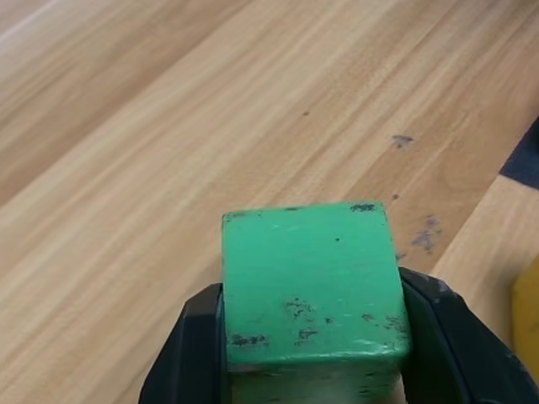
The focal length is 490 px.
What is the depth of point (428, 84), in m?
0.20
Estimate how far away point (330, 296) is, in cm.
11.1
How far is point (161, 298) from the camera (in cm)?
15.5
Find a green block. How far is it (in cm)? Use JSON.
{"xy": [317, 334], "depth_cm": 10.7}
